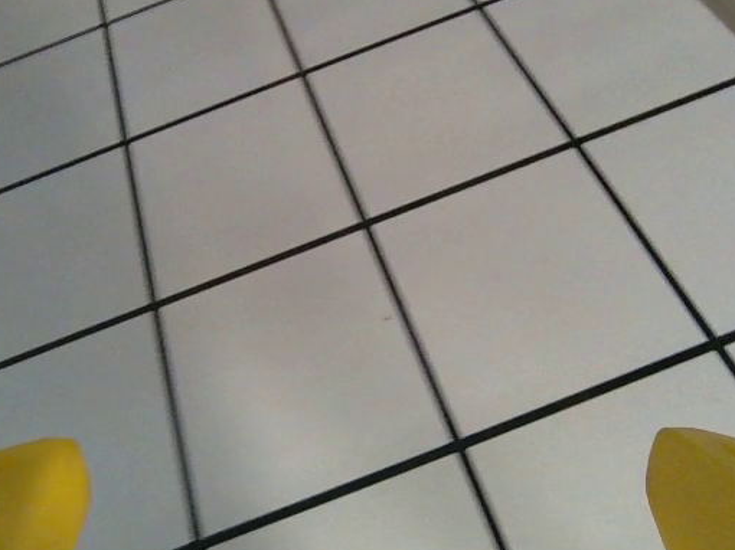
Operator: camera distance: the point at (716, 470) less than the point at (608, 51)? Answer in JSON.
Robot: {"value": true}
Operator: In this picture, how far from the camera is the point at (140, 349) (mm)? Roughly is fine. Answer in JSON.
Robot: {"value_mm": 241}
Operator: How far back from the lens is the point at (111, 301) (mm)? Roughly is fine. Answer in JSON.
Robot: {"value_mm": 252}
